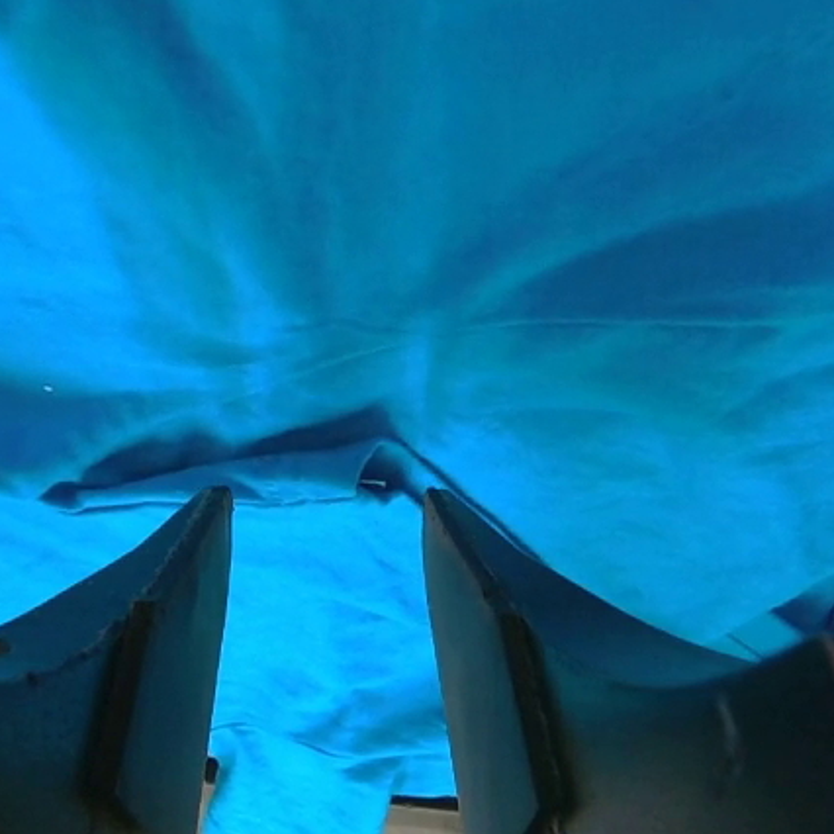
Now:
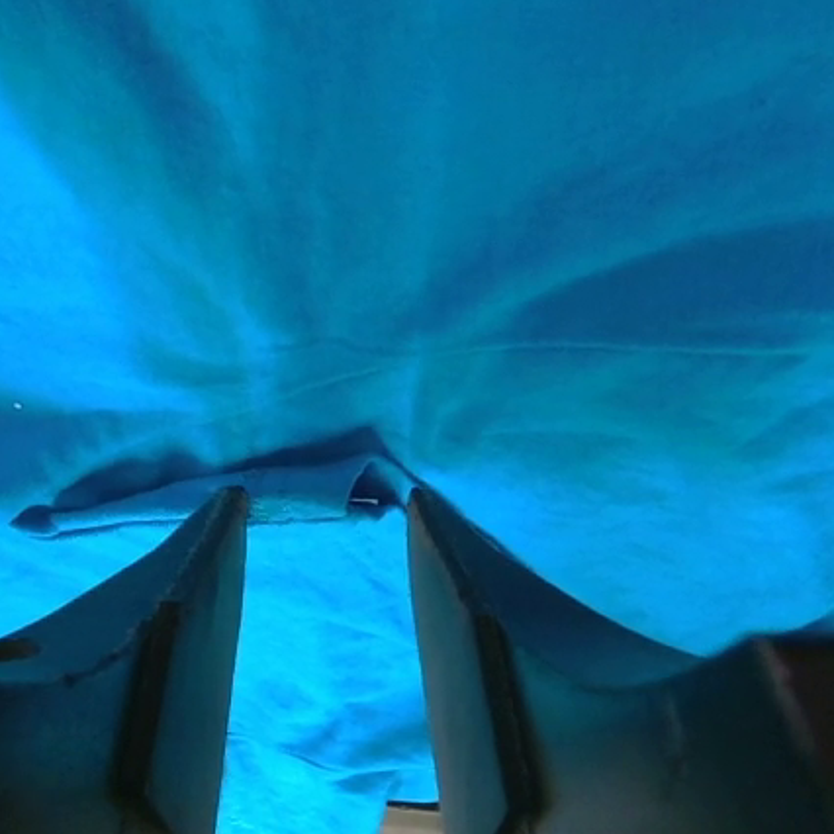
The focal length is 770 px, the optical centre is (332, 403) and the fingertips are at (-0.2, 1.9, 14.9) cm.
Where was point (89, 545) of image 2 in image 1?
[111, 522]
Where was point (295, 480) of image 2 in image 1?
[307, 462]
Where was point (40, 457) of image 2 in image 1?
[67, 435]
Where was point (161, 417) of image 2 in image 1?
[183, 397]
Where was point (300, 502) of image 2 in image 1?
[312, 483]
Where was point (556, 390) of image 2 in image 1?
[552, 366]
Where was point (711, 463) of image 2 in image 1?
[696, 435]
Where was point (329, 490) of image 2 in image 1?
[340, 471]
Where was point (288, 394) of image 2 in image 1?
[303, 373]
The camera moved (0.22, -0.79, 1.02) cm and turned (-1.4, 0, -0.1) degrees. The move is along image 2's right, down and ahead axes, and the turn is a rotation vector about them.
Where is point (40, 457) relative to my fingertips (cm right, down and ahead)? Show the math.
In image 1: (67, 435)
Lens distortion: small
Corrected for the turn = (67, 435) rotated by (1.4, 0, 0.1) degrees = (67, 416)
Parallax in y = 416 - 457 = -41 px
Pixels from centre = 416 - 403 = 13 px
Depth = (focal length * move down - pixels from centre * move ahead) / parallax = (770 * (-0.79) - 13 * 1.02) / (-41) = (-608.3 - 13.26) / (-41) = -621.56 / (-41) = 15.2 cm
Right of the camera = (x - centre x) * depth / focal length = (40 - 332) * 15.2 / 770 = -5.8 cm
Down from the camera = (y - centre y) * depth / focal length = (457 - 403) * 15.2 / 770 = 1.1 cm
Offset = (right, down, depth) - fingertips = (-5.8, 1.1, 15.2) - (-0.2, 1.9, 14.9) = (-5.6, -0.8, 0.3) cm
Between the fingers? no
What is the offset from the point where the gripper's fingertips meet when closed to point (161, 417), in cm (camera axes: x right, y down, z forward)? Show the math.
In image 1: (183, 397)
Lens distortion: small
Corrected for the turn = (183, 397) rotated by (1.4, 0, 0.1) degrees = (183, 378)
Parallax in y = 378 - 417 = -39 px
Pixels from centre = 378 - 403 = -25 px
Depth = (focal length * move down - pixels from centre * move ahead) / parallax = (770 * (-0.79) - (-25) * 1.02) / (-39) = (-608.3 - (-25.5)) / (-39) = -582.8 / (-39) = 14.9 cm
Right of the camera = (x - centre x) * depth / focal length = (161 - 332) * 14.9 / 770 = -3.3 cm
Down from the camera = (y - centre y) * depth / focal length = (417 - 403) * 14.9 / 770 = 0.3 cm
Offset = (right, down, depth) - fingertips = (-3.3, 0.3, 14.9) - (-0.2, 1.9, 14.9) = (-3.1, -1.6, 0.0) cm
Between the fingers? maybe
